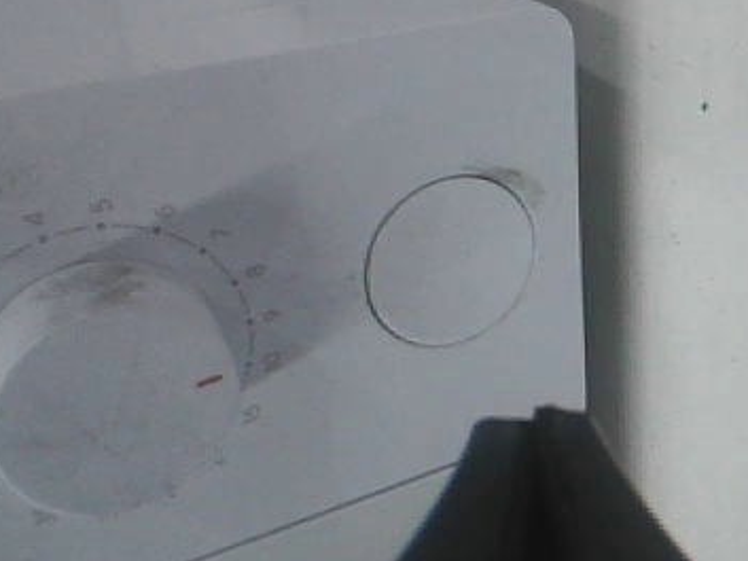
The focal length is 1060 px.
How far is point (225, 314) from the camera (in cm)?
18.6
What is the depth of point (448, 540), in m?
0.088
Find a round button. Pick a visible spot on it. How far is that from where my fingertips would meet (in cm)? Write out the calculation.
Where the fingertips would meet: at (529, 491), depth ~ 12.0 cm
Round button: at (450, 261), depth ~ 20.5 cm
Forward = object depth - fingertip depth = 20.5 - 12.0 = 8.5 cm
Right of the fingertips ~ -1.5 cm
Down from the fingertips ~ -2.3 cm
Total distance = sqrt(forward**2 + right**2 + down**2) = sqrt(8.5**2 + (-1.5)**2 + (-2.3)**2) = 8.9 cm
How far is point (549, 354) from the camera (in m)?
0.226
